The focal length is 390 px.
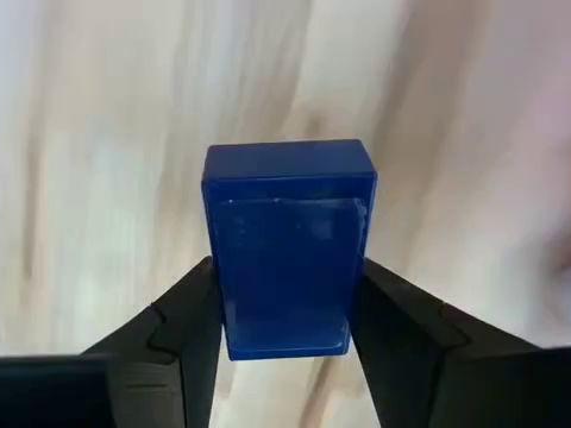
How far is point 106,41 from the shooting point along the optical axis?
0.138m

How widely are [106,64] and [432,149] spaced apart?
12.8cm

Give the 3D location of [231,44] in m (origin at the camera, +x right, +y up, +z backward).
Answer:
(-0.020, 0.062, -0.139)

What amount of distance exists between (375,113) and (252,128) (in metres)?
0.046

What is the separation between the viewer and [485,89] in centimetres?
14.5

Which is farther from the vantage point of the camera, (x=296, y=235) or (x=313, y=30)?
(x=313, y=30)

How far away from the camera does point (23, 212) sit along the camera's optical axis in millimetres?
156

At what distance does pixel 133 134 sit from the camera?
0.486ft

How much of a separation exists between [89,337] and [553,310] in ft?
0.672

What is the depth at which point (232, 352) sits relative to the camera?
0.104 meters

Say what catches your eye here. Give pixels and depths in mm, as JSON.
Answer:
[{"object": "dark blue block", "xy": [288, 247], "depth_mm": 86}]

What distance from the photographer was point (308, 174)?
0.077m

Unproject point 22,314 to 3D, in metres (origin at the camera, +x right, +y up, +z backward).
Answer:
(-0.123, -0.047, -0.170)

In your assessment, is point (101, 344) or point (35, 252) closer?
point (101, 344)

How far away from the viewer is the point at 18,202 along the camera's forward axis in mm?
155

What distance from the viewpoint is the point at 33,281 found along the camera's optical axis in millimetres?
165

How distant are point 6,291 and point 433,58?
20.5 cm

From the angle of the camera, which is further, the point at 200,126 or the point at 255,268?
the point at 200,126
